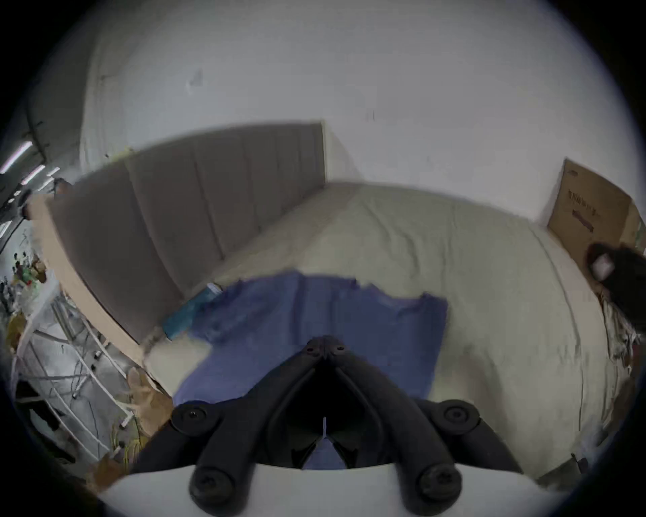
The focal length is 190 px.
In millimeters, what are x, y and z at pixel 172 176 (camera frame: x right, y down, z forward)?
(-296, -163, 275)

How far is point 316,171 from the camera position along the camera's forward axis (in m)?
0.904

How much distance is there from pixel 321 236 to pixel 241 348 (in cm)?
35.6

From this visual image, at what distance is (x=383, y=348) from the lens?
263 millimetres

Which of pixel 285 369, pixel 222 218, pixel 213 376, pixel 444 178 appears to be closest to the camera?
pixel 285 369

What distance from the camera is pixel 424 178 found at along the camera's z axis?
35.06 inches

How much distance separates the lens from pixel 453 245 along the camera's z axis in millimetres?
467

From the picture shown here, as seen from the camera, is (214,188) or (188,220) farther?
(214,188)

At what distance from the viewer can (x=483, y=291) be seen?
325mm

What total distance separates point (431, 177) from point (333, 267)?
0.855 meters

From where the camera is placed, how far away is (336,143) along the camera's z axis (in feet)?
3.106

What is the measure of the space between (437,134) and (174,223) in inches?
44.19

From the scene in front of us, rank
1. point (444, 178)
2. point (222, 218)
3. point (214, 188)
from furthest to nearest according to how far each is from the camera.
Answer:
point (444, 178) > point (222, 218) > point (214, 188)

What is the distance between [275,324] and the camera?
29.3cm

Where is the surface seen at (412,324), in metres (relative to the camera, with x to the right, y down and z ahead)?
(0.151, 0.111, 0.290)

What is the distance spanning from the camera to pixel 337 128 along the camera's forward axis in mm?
890

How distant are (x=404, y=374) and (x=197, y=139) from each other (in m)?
0.578

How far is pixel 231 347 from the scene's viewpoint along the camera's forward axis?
25.8cm

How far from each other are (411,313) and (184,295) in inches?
18.73

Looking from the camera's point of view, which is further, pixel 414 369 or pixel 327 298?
pixel 327 298

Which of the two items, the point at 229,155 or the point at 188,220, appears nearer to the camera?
the point at 188,220

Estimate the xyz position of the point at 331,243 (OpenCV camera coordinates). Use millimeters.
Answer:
(22, -41, 494)

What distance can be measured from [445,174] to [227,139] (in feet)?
3.325
